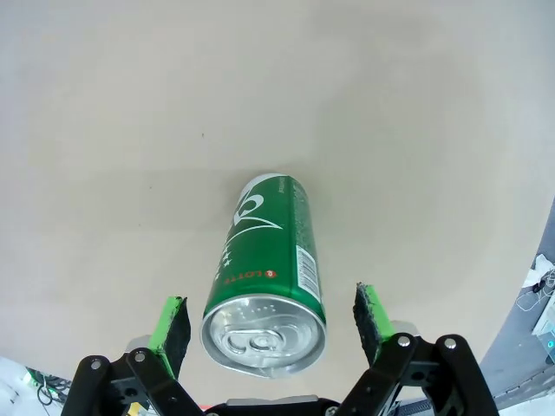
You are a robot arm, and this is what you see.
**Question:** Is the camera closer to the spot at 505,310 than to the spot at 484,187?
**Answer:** No

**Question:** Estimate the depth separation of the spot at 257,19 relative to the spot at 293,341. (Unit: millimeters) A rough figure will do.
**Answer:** Roughly 67 mm

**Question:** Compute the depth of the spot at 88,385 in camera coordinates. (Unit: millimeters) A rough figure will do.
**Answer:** Roughly 76 mm

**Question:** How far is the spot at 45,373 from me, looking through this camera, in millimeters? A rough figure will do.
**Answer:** Roughly 390 mm

